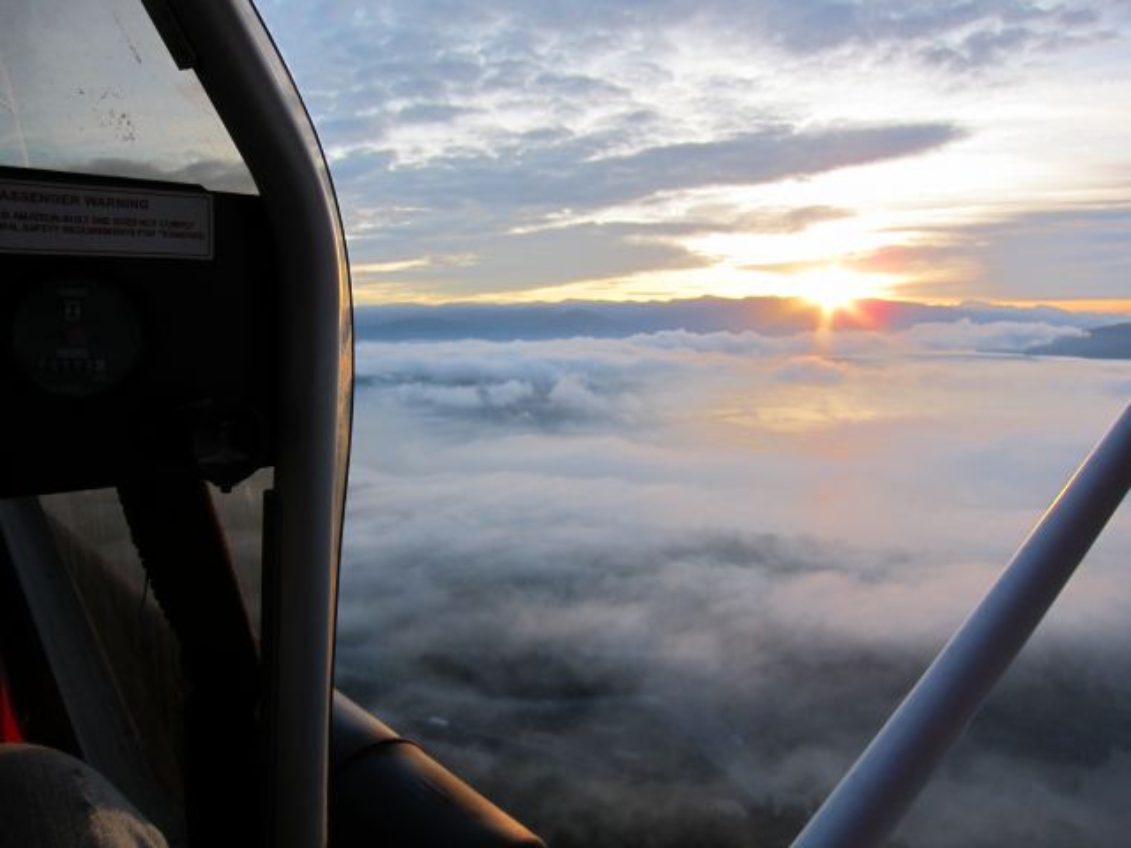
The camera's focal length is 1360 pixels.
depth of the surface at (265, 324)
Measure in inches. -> 34.4 in.
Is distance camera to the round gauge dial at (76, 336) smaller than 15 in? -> Nope.
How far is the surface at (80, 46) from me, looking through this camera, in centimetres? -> 93.4 cm.
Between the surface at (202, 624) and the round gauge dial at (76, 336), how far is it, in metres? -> 0.276 m.
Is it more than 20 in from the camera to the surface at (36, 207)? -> Yep.
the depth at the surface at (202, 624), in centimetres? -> 101.0 cm.
